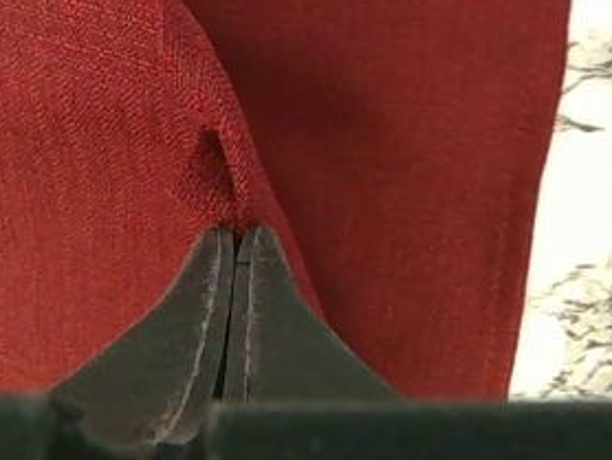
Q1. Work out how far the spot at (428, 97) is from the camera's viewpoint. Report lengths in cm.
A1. 21.0 centimeters

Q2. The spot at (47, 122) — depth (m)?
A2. 0.208 meters

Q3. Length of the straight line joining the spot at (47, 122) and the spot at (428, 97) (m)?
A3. 0.093 meters

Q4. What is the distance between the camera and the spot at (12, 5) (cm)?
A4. 19.8 centimeters

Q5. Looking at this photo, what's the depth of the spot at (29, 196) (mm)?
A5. 218 millimeters

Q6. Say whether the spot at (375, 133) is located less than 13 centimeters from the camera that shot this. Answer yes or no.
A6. No

